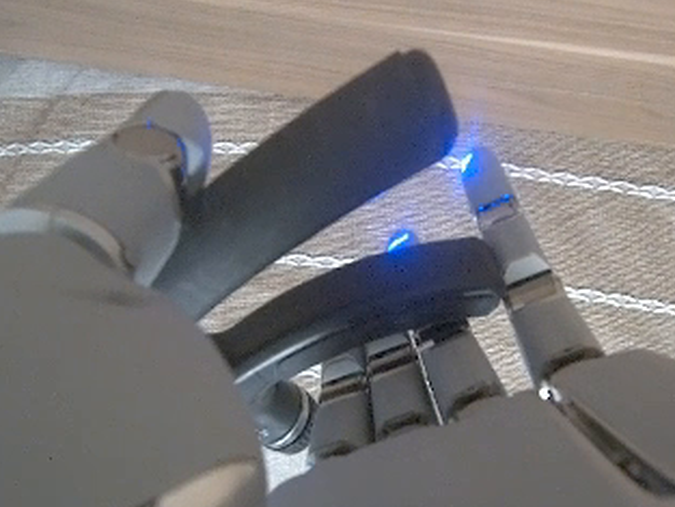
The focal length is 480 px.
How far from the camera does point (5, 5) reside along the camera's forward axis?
1.478 feet

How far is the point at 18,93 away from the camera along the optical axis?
1.902ft

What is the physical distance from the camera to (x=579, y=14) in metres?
0.275

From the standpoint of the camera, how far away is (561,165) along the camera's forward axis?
454mm

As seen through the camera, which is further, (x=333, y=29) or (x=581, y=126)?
(x=581, y=126)

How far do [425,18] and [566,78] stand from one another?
117mm

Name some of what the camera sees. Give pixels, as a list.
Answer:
- hand grip exerciser (326, 149)

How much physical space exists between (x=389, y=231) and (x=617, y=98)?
22.3cm

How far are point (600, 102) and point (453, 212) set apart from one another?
0.501 feet

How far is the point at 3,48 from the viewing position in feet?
1.858

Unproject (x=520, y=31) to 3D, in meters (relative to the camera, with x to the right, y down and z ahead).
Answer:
(0.117, -0.127, 0.306)

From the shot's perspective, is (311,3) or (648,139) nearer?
(311,3)

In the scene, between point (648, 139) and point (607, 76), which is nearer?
point (607, 76)

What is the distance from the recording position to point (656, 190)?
435 mm

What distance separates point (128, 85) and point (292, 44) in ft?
0.784

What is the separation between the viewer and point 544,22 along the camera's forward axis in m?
0.291

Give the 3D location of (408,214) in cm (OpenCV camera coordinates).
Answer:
(7.4, -3.4, 48.0)

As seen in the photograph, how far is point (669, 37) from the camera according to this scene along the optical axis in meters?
0.276
